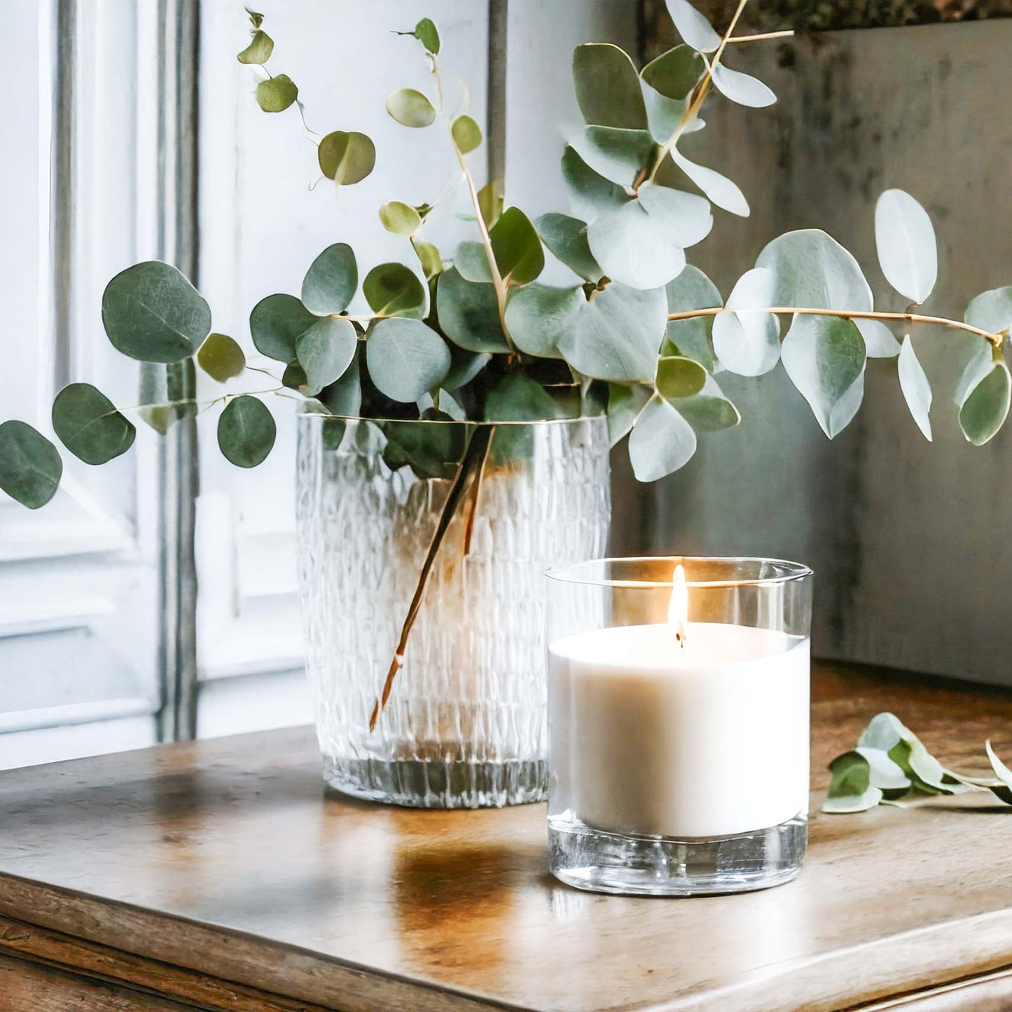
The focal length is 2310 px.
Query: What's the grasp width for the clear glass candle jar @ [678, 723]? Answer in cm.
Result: Probably around 7.9 centimeters.
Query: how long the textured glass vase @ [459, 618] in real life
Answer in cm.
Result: around 13.4 centimeters
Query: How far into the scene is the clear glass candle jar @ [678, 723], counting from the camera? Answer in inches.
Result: Depth: 27.7 inches.
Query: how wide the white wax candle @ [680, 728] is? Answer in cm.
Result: 7.9 centimeters or so.
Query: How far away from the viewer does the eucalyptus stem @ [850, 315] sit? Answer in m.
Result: Maybe 0.756 meters.
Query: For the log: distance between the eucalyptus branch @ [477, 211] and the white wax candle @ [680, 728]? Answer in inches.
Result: Somewhere around 7.5 inches.
